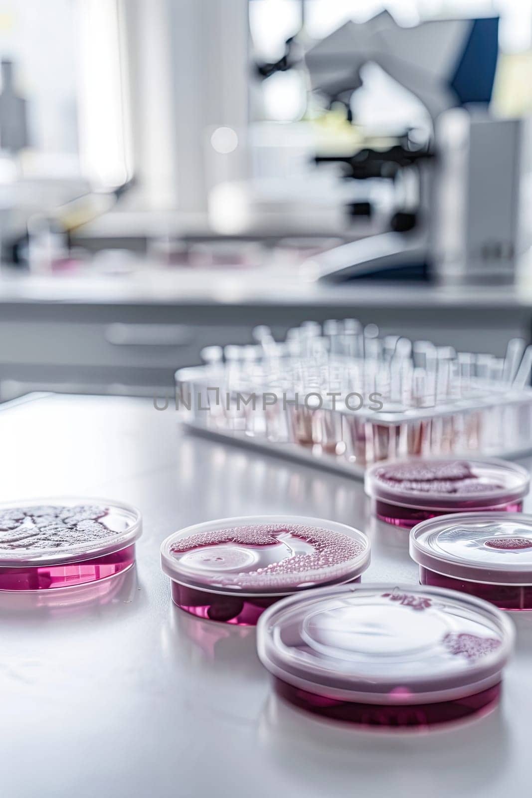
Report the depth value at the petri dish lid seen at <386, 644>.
19.8 inches
